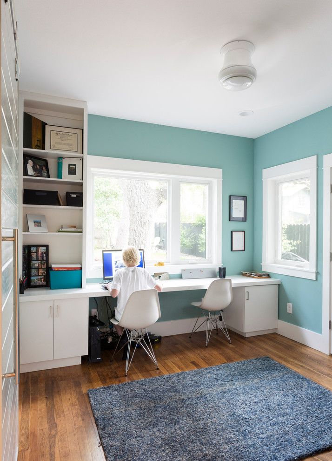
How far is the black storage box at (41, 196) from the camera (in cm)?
319.1
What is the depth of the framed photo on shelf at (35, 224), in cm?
327.9
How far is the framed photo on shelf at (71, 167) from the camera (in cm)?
336.1
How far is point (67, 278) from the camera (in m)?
3.266
